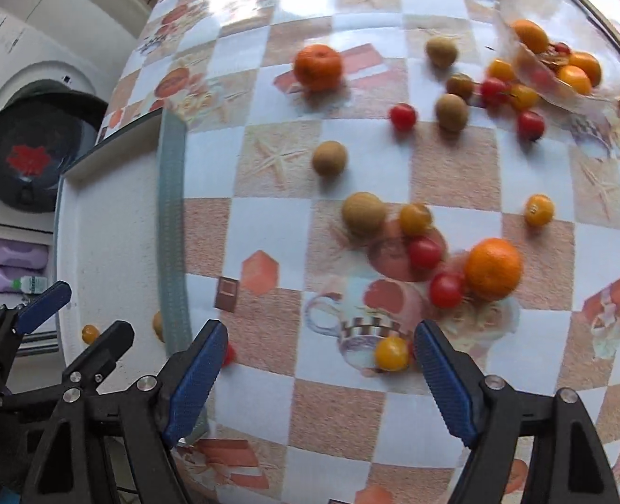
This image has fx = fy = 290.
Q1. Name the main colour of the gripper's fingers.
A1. The gripper's fingers are mainly black.

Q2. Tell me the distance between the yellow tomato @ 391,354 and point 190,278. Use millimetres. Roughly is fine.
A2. 164

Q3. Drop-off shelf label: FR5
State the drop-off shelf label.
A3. The drop-off shelf label is FR5.

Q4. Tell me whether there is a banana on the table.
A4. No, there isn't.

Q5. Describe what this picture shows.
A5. A black gripper is held over a table with a checked, patterned covering, where small red, yellow, orange and brown fruits are scattered near a shallow white tray and a clear container.

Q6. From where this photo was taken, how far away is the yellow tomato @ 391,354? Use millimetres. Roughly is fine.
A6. 159

